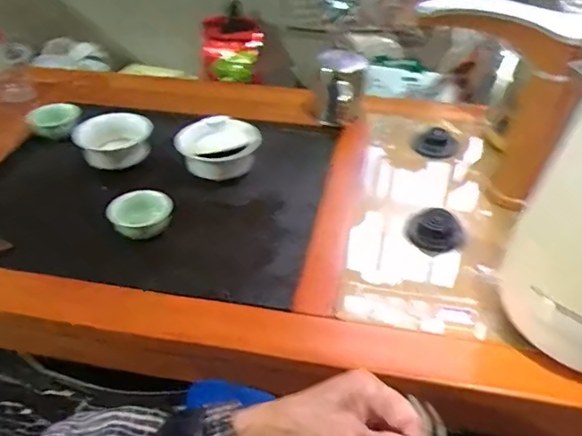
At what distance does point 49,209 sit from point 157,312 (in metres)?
0.247

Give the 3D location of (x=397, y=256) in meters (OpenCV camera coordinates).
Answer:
(0.247, 0.090, 1.292)

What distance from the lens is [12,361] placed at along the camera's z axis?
0.527 metres

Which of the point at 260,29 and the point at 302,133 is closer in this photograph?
the point at 302,133

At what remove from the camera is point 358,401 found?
0.359 metres

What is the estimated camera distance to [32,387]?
1.694 ft

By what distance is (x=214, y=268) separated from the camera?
578 mm

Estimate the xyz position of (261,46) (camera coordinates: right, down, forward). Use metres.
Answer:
(-0.050, -0.290, 0.937)

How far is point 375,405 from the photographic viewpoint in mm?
359

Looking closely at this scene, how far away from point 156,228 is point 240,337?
0.170 meters

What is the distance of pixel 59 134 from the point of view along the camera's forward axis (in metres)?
0.736

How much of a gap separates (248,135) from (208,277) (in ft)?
0.593

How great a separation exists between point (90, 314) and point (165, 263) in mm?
129

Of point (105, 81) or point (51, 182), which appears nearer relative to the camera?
point (51, 182)

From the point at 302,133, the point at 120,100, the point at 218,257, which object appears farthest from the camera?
the point at 120,100

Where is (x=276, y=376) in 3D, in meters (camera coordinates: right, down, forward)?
(-0.012, 0.131, 0.459)

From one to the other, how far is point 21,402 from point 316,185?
14.16 inches

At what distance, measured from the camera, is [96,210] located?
0.624 meters

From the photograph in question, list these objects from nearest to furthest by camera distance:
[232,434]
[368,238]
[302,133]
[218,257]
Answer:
[232,434], [218,257], [302,133], [368,238]

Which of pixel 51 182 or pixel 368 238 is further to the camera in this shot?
pixel 368 238

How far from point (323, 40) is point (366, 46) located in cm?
11.6

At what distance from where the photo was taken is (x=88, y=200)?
0.637 meters

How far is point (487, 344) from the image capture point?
16.93 inches
